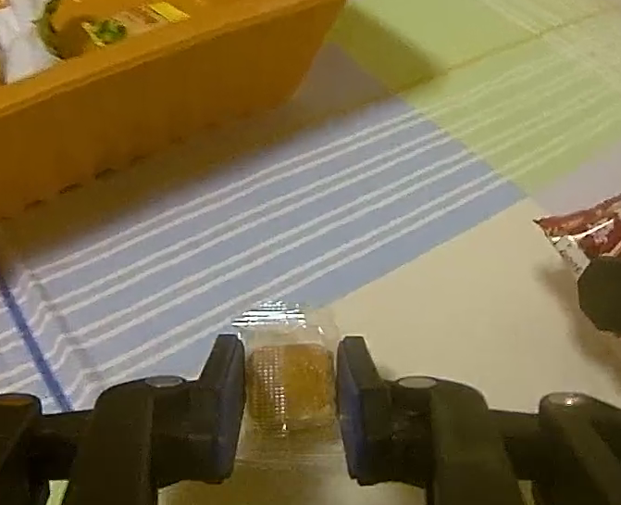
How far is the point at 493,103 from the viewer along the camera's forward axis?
0.288 metres

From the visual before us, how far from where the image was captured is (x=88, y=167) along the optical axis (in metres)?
0.232

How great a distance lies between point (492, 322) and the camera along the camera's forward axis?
214mm

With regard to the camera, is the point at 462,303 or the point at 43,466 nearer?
the point at 43,466

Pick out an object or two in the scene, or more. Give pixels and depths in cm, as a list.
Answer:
- amber candy (290, 392): 13.8 cm

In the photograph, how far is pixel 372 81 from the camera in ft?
0.959

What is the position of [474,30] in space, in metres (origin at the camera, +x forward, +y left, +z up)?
(0.327, -0.082, 0.110)

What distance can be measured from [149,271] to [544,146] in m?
0.164

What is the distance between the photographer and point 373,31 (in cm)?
31.8

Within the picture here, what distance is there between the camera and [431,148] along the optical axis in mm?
266

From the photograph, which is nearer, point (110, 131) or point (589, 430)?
point (589, 430)

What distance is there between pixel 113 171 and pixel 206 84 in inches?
1.92

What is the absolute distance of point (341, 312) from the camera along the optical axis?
0.214 metres

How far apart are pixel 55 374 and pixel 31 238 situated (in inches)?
2.16

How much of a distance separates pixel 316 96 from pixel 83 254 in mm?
118

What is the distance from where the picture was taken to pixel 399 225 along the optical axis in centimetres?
23.8

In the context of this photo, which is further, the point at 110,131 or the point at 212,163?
the point at 212,163

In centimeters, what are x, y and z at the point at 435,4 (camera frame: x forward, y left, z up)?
(34.2, -6.6, 12.8)
